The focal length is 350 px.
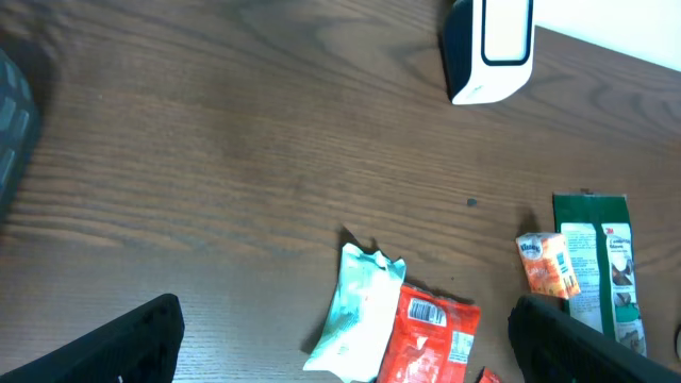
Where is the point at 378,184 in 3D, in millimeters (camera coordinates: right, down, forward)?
(40, -8, 396)

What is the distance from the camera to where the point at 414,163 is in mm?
415

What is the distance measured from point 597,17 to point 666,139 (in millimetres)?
248

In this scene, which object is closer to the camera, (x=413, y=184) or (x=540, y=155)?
(x=413, y=184)

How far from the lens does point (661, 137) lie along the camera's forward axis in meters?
0.566

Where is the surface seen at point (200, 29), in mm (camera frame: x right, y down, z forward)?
(-148, -169, 356)

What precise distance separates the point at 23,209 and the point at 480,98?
485 millimetres

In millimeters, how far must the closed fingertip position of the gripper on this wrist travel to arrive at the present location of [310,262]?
271

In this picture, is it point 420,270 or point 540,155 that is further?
point 540,155

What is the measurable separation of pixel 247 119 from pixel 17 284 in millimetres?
240

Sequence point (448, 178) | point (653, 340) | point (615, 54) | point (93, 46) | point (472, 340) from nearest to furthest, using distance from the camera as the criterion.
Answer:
point (93, 46) < point (472, 340) < point (448, 178) < point (653, 340) < point (615, 54)

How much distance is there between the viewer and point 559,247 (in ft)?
1.316

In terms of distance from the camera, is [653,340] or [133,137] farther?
[653,340]

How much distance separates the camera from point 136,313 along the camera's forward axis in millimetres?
80

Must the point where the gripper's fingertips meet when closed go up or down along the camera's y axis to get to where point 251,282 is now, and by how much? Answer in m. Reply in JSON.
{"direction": "down", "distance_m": 0.056}

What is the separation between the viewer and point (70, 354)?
63 millimetres

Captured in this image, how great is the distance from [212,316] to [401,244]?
0.694 feet

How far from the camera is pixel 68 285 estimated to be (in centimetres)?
29.4

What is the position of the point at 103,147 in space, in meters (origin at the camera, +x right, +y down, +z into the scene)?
(-0.220, -0.041, 0.315)

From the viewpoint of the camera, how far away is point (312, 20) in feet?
1.301

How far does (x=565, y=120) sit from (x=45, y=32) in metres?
0.628

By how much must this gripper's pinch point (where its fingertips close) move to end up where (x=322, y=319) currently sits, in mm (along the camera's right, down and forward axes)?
(-20, 99, 262)

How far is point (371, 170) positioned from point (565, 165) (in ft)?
0.988

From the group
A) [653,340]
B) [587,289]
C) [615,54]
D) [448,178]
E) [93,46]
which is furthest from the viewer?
[615,54]

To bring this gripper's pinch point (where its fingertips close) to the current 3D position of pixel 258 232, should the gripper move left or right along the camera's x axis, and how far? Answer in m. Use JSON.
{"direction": "left", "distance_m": 0.085}

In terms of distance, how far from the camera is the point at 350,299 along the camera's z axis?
1.126 ft

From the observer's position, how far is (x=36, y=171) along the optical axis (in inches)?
11.68
